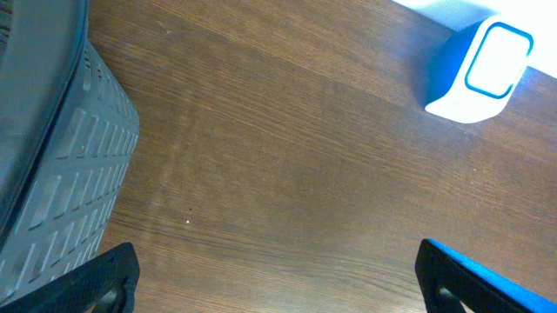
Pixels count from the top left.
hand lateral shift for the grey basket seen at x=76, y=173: Left 12.0 cm
